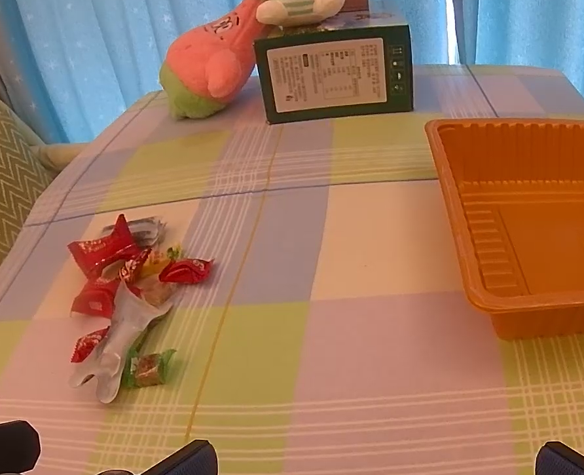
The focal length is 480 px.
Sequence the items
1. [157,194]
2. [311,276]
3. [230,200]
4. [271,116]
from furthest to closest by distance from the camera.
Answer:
[271,116], [157,194], [230,200], [311,276]

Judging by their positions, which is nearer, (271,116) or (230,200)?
(230,200)

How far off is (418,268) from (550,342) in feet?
0.421

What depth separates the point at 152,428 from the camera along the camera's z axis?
0.325 metres

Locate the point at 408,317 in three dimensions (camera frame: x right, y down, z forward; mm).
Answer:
(88, 60, 362)

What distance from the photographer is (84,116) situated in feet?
4.600

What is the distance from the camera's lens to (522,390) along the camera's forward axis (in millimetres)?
289

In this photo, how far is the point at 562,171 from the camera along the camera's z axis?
0.467m

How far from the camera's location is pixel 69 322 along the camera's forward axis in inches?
17.21

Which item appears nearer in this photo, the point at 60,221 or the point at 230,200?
the point at 230,200

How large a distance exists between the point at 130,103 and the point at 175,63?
65.2cm

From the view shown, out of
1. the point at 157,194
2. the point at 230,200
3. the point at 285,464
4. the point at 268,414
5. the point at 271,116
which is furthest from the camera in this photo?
the point at 271,116

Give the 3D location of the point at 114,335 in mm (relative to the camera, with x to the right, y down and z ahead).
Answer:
(-144, 72, 374)

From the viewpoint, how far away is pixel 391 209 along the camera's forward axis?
476 mm

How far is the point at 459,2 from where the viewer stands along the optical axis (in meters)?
0.768

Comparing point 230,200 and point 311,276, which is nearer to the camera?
point 311,276

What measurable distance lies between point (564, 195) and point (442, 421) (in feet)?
0.972

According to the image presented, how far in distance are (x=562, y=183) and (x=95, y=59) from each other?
4.083 ft

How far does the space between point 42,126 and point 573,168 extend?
1547 mm

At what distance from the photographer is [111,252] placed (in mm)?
464

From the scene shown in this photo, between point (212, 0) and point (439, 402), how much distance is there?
96.4cm

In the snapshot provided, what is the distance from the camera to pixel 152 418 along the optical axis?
0.332 metres

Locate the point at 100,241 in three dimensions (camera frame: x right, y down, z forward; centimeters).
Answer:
(-18.9, -0.2, 46.2)
